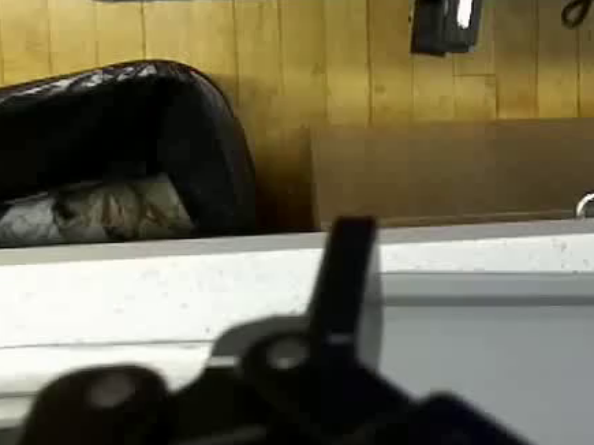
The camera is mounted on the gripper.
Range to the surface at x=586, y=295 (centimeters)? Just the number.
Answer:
49.6
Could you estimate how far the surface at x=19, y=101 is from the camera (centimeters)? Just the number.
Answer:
85.7
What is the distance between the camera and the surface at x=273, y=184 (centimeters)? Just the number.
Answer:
138.2
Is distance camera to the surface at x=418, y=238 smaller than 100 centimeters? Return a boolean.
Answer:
true
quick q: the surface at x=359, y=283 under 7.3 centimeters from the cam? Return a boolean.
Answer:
false
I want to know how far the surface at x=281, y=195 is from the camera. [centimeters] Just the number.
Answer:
138.5
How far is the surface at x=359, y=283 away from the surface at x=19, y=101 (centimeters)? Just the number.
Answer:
76.8
